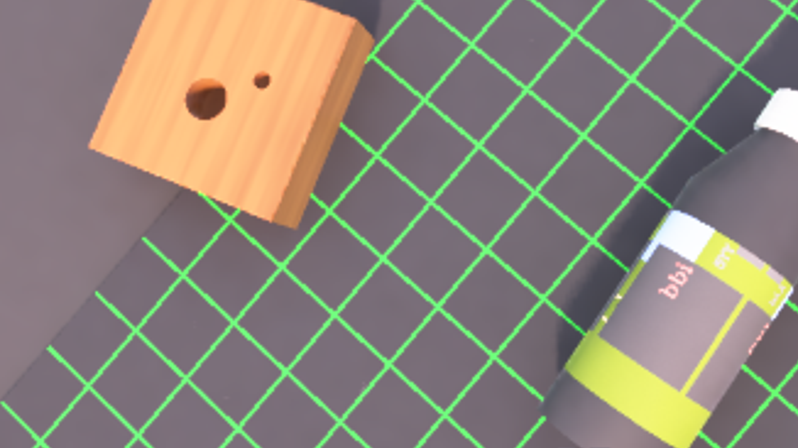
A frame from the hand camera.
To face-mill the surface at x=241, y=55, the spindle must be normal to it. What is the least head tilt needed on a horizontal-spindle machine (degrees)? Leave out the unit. 90
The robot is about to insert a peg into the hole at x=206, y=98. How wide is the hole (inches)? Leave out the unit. 0.6
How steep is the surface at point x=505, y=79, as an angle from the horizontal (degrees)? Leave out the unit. 0
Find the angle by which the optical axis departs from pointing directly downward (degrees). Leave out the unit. 14
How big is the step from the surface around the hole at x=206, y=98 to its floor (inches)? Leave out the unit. 0.5
